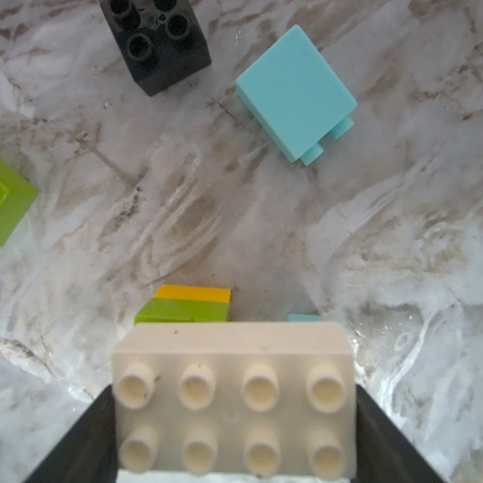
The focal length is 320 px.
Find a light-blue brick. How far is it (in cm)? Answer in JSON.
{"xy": [296, 93], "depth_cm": 12.6}
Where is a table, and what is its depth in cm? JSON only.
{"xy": [427, 183], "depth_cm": 14.1}
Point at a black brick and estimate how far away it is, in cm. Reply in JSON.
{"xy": [157, 29], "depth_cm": 12.3}
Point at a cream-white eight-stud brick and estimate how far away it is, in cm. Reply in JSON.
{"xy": [232, 355], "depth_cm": 8.2}
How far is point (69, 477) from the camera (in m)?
0.064
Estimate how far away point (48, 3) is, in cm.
14.2
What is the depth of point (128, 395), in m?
0.083
